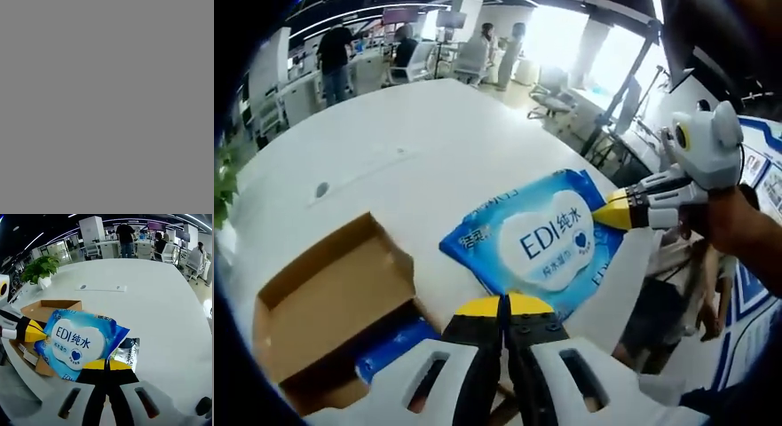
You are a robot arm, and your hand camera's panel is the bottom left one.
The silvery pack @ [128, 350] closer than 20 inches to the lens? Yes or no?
Yes

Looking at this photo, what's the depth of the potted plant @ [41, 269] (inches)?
20.2 inches or so.

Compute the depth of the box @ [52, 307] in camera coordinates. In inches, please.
The box @ [52, 307] sits about 16.7 inches away.

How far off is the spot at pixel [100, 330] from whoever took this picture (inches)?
I'd say 5.2 inches.

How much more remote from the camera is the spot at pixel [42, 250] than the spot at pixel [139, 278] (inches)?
134.8 inches.

